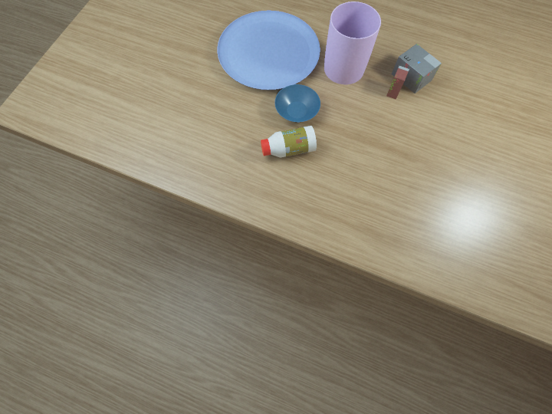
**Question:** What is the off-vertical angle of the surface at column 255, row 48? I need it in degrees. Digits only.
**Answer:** 90

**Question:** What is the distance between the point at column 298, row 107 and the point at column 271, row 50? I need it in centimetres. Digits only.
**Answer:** 16

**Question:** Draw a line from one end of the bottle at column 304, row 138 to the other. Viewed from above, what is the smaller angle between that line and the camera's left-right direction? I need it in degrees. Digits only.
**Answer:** 13

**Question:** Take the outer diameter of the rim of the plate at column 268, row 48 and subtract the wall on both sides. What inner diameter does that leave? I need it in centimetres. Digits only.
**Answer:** 21

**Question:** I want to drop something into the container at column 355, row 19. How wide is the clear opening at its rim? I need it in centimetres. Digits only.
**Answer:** 9

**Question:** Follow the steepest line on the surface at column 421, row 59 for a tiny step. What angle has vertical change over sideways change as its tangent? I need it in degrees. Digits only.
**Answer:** 0

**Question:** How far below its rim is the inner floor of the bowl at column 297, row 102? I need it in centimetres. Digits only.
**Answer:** 2

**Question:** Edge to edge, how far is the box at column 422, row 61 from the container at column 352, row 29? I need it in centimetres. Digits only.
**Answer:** 5

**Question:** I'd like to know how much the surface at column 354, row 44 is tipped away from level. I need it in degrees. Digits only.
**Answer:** 90

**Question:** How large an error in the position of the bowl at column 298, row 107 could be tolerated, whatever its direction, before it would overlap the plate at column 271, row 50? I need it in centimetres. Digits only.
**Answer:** 1

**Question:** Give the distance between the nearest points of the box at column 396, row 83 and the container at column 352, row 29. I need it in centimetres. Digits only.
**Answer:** 6

